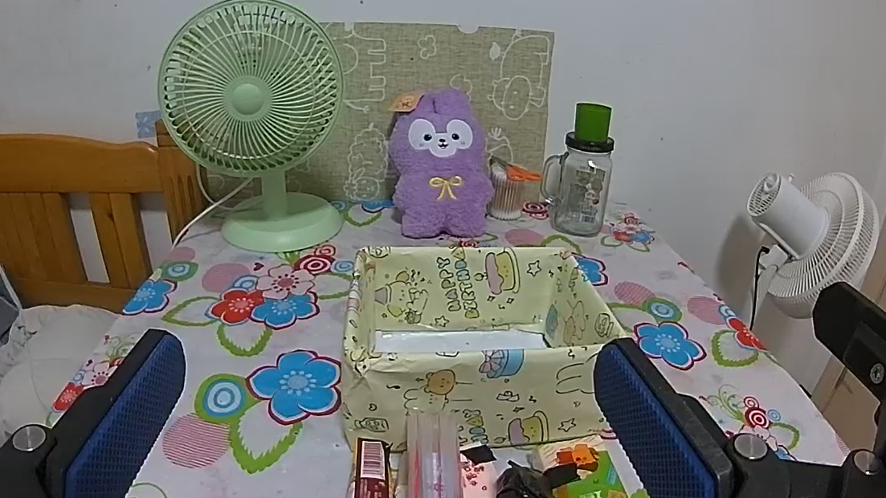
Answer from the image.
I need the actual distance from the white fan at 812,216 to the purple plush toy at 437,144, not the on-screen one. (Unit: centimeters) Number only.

69.4

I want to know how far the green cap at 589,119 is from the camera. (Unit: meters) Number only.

0.637

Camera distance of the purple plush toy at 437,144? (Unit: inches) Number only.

26.8

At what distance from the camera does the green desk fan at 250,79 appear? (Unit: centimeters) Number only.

51.4

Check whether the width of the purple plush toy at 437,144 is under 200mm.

yes

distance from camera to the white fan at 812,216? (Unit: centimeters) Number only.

63.4

